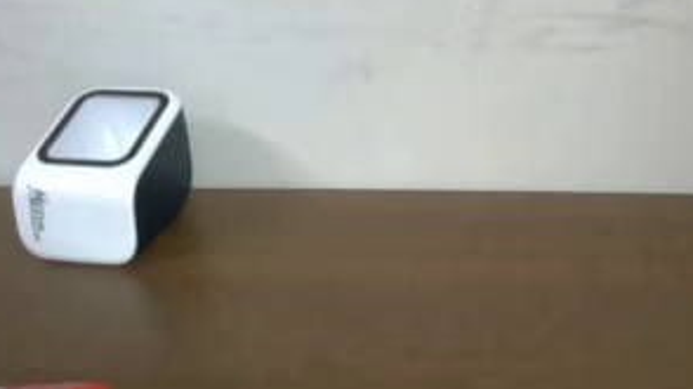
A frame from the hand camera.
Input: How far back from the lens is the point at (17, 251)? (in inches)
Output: Approximately 22.3 inches.
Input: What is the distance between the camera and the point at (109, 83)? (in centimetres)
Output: Approximately 63.6 centimetres.
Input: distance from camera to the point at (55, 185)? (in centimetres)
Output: Approximately 52.1 centimetres.
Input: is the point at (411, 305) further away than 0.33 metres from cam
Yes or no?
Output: Yes.
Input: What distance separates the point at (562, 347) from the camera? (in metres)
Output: Approximately 0.413 metres.
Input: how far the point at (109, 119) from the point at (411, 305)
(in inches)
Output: Approximately 10.2 inches.
